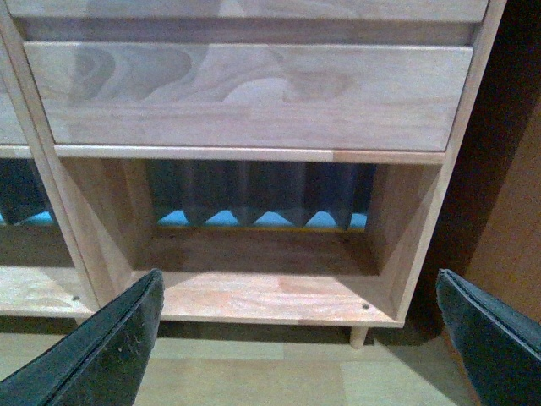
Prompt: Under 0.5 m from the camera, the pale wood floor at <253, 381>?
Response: No.

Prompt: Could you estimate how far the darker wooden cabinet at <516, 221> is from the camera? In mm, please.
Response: Roughly 465 mm.

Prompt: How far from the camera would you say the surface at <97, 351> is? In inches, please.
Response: Roughly 2.7 in.

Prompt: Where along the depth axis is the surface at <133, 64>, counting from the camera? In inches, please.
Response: Roughly 15.6 in.

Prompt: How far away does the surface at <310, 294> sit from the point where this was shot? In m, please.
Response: Roughly 0.685 m.

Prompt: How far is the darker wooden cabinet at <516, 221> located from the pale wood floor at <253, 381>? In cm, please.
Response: Roughly 53.4 cm.

